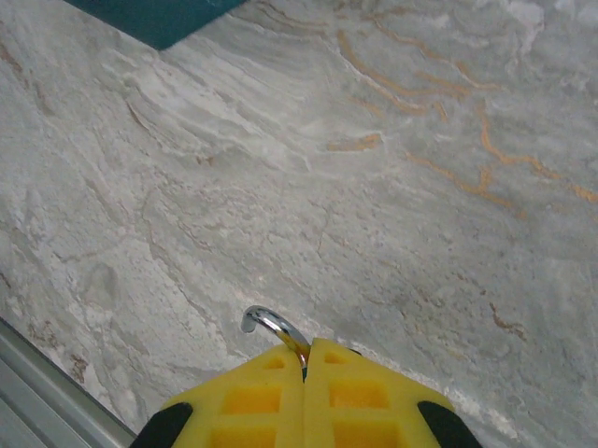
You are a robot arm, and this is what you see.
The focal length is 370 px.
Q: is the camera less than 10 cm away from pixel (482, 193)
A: no
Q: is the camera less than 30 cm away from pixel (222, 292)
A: yes
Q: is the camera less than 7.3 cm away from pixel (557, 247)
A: no
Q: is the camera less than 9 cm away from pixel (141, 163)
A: no
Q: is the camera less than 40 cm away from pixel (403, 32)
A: yes
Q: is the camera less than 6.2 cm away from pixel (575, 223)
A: no
